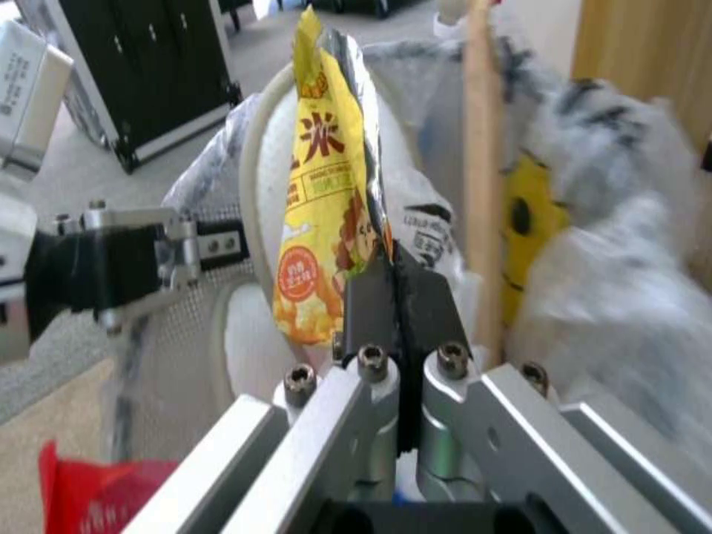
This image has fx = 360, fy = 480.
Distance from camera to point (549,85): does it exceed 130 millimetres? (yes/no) Yes
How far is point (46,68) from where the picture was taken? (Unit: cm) 14.7 centimetres
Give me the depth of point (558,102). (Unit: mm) 162 millimetres
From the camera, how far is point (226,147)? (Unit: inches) 7.8 inches
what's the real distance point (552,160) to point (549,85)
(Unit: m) 0.026 metres
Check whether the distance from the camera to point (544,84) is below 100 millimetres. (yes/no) No
